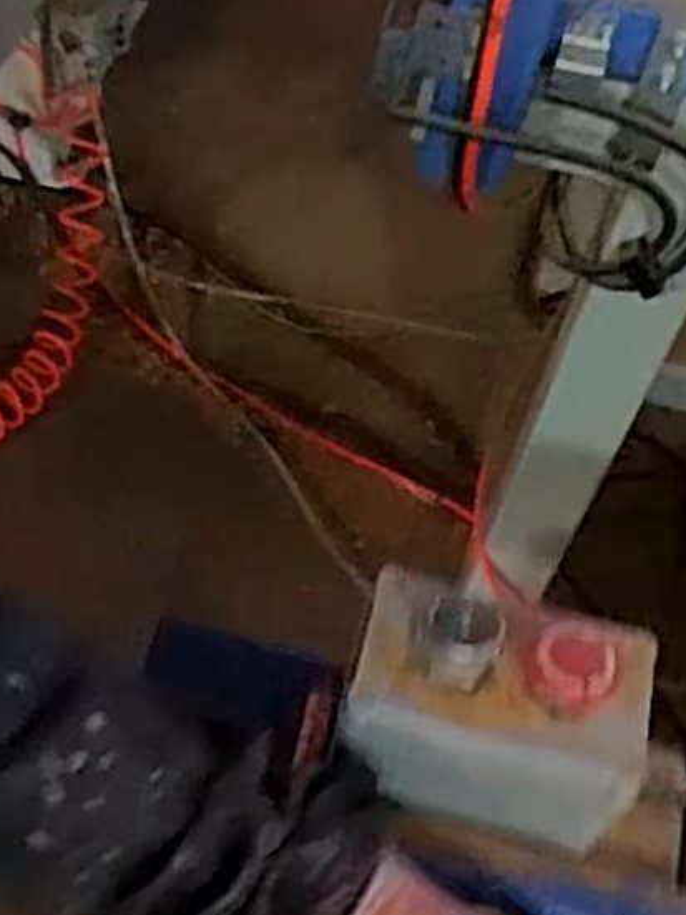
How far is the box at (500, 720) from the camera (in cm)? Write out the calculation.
Edges: (350, 679), (647, 756)
Actual span ≈ 13.7 cm
Apparent span = √((647 − 350)² + (756 − 679)²) = 307 px
Focal length ≈ 1150 px
Depth = focal length × actual span / apparent span = 1150 × 13.7 / 307 = 51.3 cm
